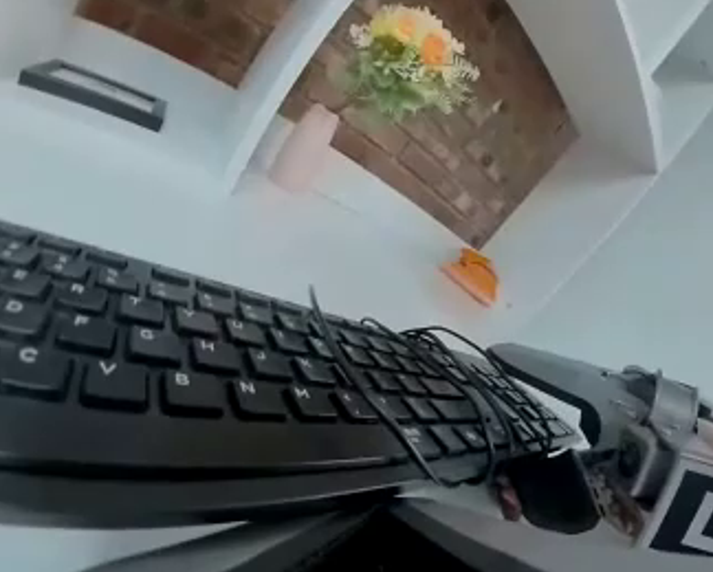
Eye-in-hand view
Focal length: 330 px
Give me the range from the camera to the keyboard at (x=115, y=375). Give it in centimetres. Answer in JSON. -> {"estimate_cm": 7.9}
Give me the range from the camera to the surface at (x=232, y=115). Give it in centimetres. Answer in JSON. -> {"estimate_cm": 39.4}
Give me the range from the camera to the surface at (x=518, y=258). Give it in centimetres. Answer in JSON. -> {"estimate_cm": 80.9}
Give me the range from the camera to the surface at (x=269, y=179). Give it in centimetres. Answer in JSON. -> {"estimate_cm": 46.2}
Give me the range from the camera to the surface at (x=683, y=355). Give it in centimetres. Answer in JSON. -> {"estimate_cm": 48.5}
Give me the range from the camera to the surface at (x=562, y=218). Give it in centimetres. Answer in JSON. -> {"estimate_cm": 74.2}
